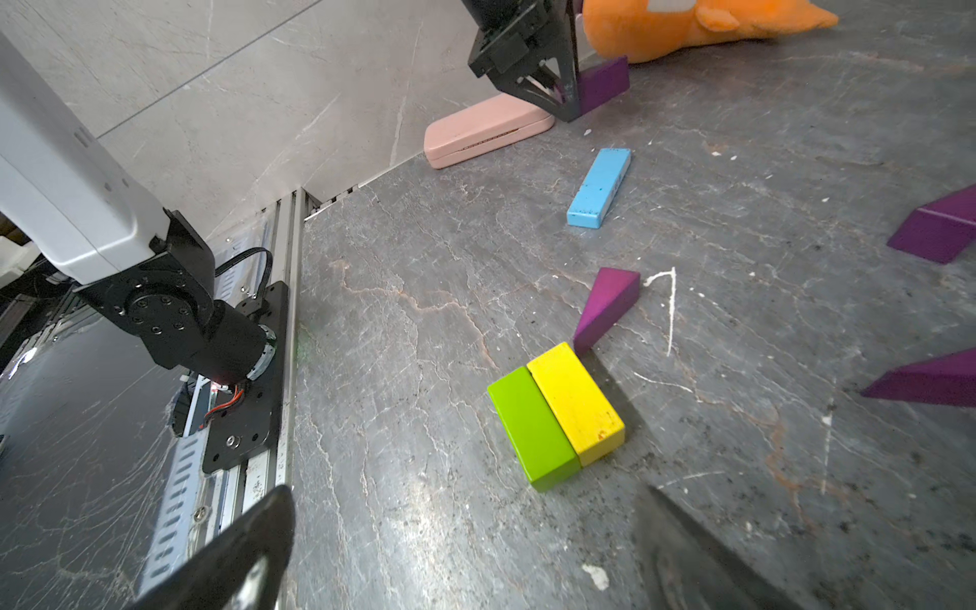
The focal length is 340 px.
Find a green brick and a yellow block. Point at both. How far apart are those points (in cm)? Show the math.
Green brick: pixel (544, 450), depth ≈ 18.9 cm
Yellow block: pixel (581, 407), depth ≈ 19.4 cm
Gap across the image ≈ 3.0 cm
Depth gap = 19.4 − 18.9 = 0.5 cm
Straight-line distance = √(gap across the image² + depth gap²) = √(3.0² + 0.5²) = 3.0 cm
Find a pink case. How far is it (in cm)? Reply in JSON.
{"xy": [499, 121], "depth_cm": 40.4}
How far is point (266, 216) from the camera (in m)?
0.549
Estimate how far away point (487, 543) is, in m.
0.200
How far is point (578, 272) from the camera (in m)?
0.282
